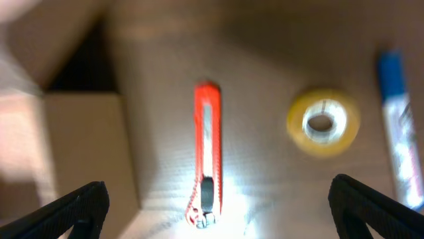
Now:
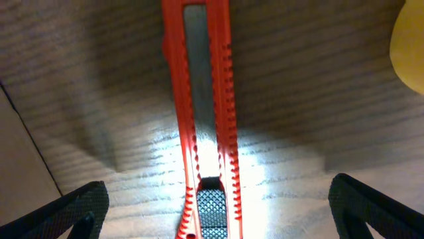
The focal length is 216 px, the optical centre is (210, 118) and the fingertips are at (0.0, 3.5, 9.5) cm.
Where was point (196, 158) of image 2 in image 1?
[202, 167]
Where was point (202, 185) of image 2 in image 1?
[203, 180]
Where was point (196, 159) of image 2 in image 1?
[202, 167]
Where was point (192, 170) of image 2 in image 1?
[199, 171]
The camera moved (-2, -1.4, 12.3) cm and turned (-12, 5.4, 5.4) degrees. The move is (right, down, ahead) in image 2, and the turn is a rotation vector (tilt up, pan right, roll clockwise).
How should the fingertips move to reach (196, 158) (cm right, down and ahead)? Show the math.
Match in image 1: (202, 167)
Lens distortion: small
Corrected for the turn = (202, 167) rotated by (12, -5.4, -5.4) degrees = (184, 123)
Disparity in y = 123 − 158 = -35 px
Pixels from centre = 123 − 118 = 5 px
Depth = (focal length × move down − pixels from centre × move ahead) ÷ disparity = (216 × (-1.4) − 5 × 12.3) ÷ (-35) = (-302.4 − 61.5) ÷ (-35) = -363.9 ÷ (-35) = 10.4 cm
Right of the camera = (x − centre x) × depth ÷ focal length = (196 − 210) × 10.4 ÷ 216 = -0.7 cm
Down from the camera = (y − centre y) × depth ÷ focal length = (158 − 118) × 10.4 ÷ 216 = 1.9 cm
Offset = (right, down, depth) − fingertips = (-0.7, 1.9, 10.4) − (0.0, 3.5, 9.5) = (-0.7, -1.6, 0.9) cm
Would closing now pinch that exact spot? maybe
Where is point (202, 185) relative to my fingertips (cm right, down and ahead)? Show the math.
Match in image 1: (203, 180)
Lens distortion: small
Corrected for the turn = (203, 180) rotated by (12, -5.4, -5.4) degrees = (187, 135)
Disparity in y = 135 − 185 = -50 px
Pixels from centre = 135 − 118 = 17 px
Depth = (focal length × move down − pixels from centre × move ahead) ÷ disparity = (216 × (-1.4) − 17 × 12.3) ÷ (-50) = (-302.4 − 209.1) ÷ (-50) = -511.5 ÷ (-50) = 10.2 cm
Right of the camera = (x − centre x) × depth ÷ focal length = (202 − 210) × 10.2 ÷ 216 = -0.4 cm
Down from the camera = (y − centre y) × depth ÷ focal length = (185 − 118) × 10.2 ÷ 216 = 3.2 cm
Offset = (right, down, depth) − fingertips = (-0.4, 3.2, 10.2) − (0.0, 3.5, 9.5) = (-0.4, -0.3, 0.7) cm
Would closing now pinch that exact spot? maybe
